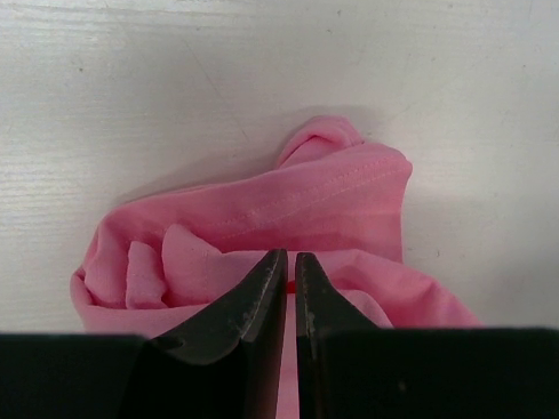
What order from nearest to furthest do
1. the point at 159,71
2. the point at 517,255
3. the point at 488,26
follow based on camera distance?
1. the point at 159,71
2. the point at 488,26
3. the point at 517,255

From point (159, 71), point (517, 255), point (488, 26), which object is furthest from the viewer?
point (517, 255)

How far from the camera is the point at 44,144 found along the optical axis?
0.589 feet

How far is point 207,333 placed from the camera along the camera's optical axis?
81 millimetres

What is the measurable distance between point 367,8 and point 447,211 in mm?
114

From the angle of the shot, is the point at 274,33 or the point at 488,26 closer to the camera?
the point at 274,33

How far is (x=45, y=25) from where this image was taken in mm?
166

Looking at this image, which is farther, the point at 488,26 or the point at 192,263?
the point at 488,26

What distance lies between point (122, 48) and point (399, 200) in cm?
13.4

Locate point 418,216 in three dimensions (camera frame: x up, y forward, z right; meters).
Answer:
(-0.004, 0.235, 0.075)

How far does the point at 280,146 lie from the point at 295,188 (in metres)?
0.023

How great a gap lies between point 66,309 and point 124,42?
119 millimetres

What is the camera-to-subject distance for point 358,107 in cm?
20.6

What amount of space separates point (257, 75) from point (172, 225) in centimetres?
7.2

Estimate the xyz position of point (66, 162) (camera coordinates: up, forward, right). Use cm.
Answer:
(1.9, 18.4, -8.5)

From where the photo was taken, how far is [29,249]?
0.192 metres

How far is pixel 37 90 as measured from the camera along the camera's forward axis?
172 mm

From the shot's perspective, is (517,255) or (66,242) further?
(517,255)

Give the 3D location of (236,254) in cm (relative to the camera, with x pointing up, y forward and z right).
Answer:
(-1.9, 18.8, -1.8)

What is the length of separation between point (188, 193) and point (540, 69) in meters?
0.188

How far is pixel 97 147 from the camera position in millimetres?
185

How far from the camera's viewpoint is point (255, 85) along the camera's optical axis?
191 mm

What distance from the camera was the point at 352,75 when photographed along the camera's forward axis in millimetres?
199
